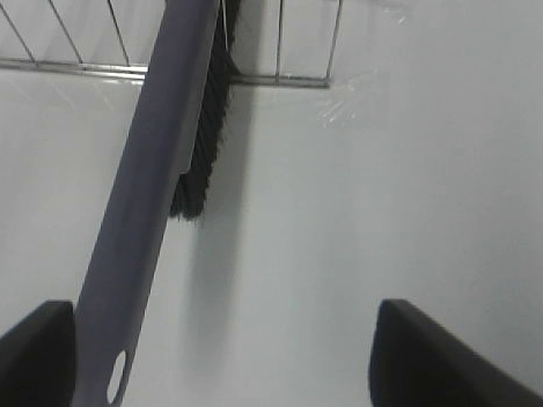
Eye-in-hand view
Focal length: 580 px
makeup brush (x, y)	No makeup brush visible.
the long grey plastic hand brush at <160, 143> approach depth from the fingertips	7.0 inches.
